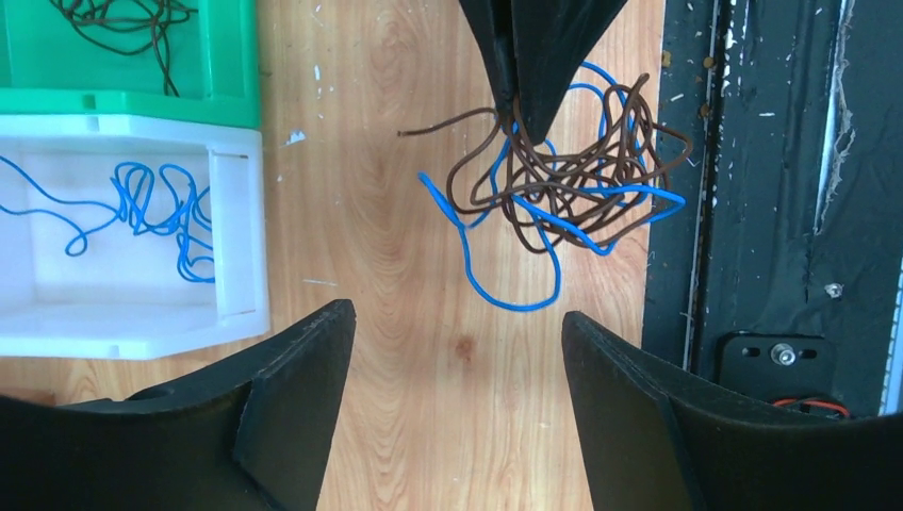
Right now, the white bin at pixel x=104, y=303 is twenty-nine centimetres from the gripper tips.
